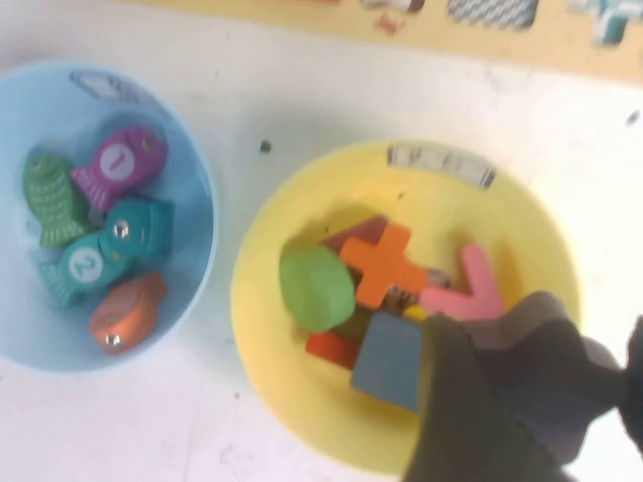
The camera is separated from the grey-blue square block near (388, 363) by 22.7 centimetres.
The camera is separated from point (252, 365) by 21.6 centimetres.
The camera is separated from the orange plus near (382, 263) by 23.4 centimetres.
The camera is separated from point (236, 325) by 21.4 centimetres.
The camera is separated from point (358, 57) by 25.8 centimetres.
